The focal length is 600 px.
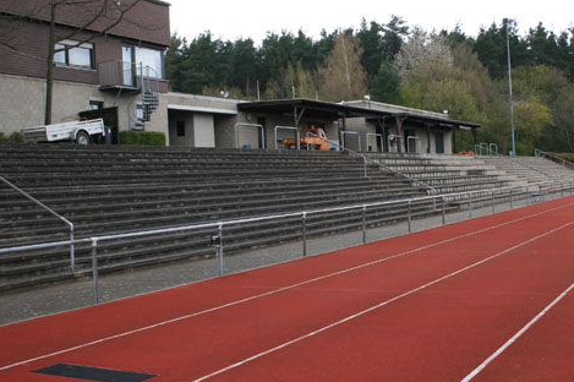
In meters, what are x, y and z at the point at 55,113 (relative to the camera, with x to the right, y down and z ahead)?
(-9.22, -3.11, 24.47)

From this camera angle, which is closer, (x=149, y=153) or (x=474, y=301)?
(x=474, y=301)

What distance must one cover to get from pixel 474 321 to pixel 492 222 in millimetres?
14869

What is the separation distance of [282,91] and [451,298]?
66.8 metres

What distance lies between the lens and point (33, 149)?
1676cm

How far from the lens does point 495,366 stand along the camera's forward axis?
540 cm

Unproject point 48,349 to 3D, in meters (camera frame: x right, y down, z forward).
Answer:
(-2.66, 1.77, 6.93)

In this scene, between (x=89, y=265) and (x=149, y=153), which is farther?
(x=149, y=153)

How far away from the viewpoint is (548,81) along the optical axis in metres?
76.9

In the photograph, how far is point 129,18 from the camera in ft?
91.3

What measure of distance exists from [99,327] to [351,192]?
54.7ft

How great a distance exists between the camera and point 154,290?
34.8 ft

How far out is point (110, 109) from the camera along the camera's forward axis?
23.1 meters

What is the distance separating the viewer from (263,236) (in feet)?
55.3

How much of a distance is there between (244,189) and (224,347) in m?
13.2

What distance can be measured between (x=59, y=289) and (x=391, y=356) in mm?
7334

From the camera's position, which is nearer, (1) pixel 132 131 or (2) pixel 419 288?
(2) pixel 419 288

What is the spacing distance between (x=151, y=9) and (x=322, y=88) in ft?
136

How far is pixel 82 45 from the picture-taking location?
26.1 meters

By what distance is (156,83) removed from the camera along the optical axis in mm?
28183

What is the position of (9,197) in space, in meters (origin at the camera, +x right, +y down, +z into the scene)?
(-6.19, 0.14, 13.77)

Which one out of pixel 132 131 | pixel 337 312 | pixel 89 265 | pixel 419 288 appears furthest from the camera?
pixel 132 131

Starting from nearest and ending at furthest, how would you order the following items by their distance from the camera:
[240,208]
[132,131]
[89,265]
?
[89,265] → [240,208] → [132,131]
